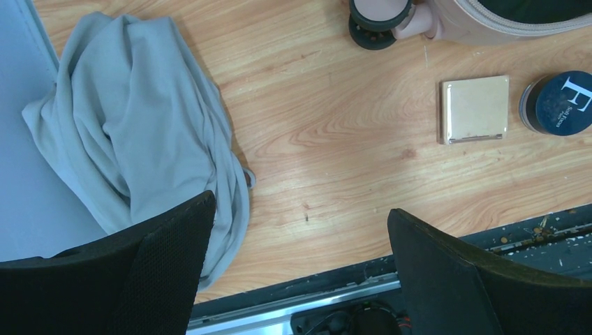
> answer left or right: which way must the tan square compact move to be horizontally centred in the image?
left
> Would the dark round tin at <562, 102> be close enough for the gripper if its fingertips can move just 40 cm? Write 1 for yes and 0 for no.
1
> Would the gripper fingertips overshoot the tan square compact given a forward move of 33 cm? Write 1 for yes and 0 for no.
1
